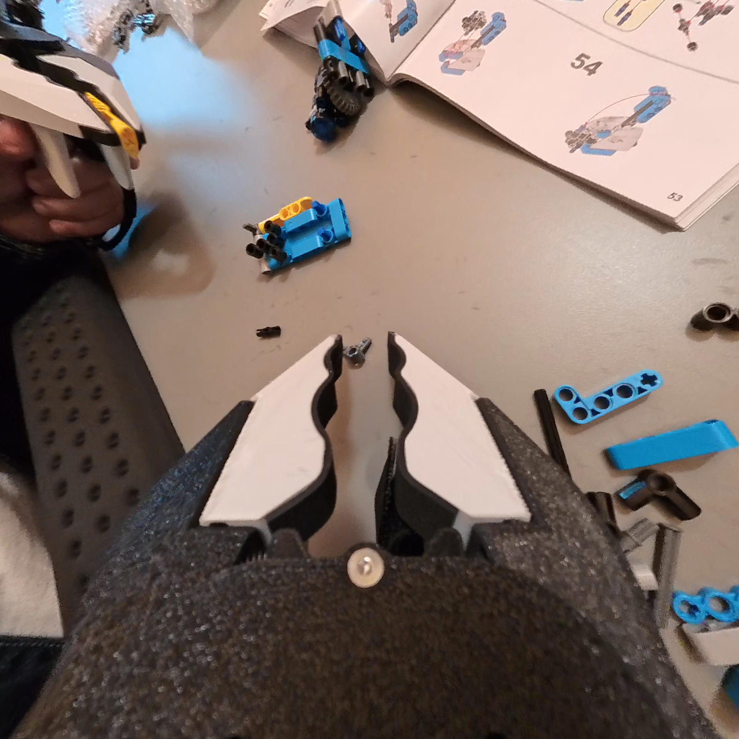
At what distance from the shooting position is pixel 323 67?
190 mm

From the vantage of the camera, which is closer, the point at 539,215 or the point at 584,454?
the point at 584,454

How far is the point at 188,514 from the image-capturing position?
64 mm

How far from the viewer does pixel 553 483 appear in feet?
0.228

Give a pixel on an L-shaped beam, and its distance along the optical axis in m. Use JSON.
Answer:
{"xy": [607, 400], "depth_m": 0.115}

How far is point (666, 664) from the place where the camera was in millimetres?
45

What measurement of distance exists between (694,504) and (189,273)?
30.4 centimetres

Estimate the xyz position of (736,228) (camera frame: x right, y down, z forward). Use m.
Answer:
(0.134, -0.051, 0.113)

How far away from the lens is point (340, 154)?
0.202 metres

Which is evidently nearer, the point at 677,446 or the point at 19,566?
the point at 677,446

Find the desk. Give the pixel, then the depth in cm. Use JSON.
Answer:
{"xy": [460, 259], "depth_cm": 15.4}

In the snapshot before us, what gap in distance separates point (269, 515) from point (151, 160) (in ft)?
1.254

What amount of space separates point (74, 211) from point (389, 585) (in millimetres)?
320

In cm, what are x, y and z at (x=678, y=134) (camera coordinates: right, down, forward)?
(12.4, -9.4, 12.5)

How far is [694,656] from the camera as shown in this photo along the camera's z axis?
9.6 cm

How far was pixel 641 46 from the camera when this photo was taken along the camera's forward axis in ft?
0.446

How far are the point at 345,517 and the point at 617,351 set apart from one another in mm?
137

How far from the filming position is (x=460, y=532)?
0.063 metres

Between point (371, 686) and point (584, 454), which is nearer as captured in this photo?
point (371, 686)
